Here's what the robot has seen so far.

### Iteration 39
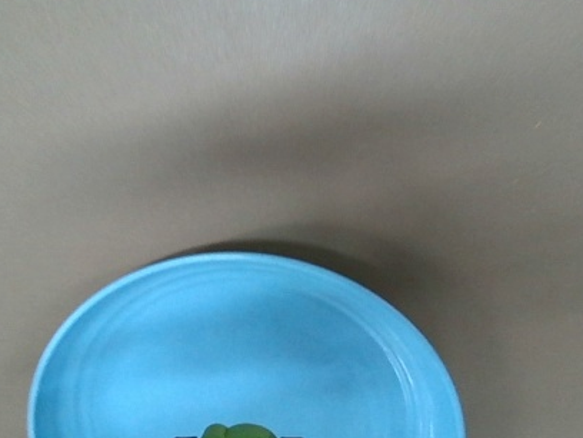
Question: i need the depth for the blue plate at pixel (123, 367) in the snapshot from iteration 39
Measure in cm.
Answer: 25.2 cm.

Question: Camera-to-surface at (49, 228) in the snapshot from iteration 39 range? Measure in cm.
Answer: 24.1 cm.


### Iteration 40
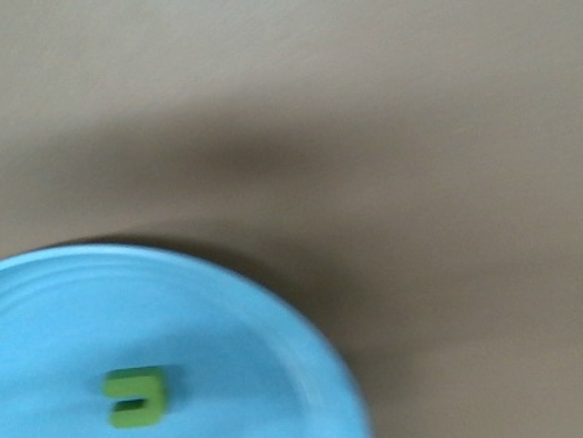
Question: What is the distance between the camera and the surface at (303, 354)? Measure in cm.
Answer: 20.7 cm.


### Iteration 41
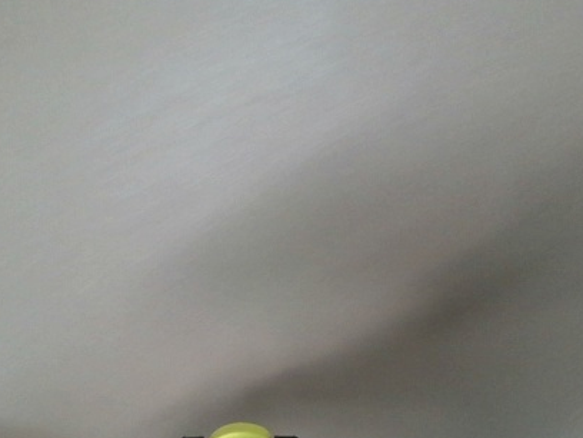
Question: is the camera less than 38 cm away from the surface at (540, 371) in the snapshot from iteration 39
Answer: Yes.

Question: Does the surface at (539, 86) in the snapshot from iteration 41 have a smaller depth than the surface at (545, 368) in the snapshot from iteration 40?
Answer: Yes.

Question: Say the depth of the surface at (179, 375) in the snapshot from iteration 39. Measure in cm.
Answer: 25.3 cm.

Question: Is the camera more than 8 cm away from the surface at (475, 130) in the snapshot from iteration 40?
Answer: Yes.

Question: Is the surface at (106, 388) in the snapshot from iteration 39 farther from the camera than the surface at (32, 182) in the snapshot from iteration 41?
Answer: Yes.

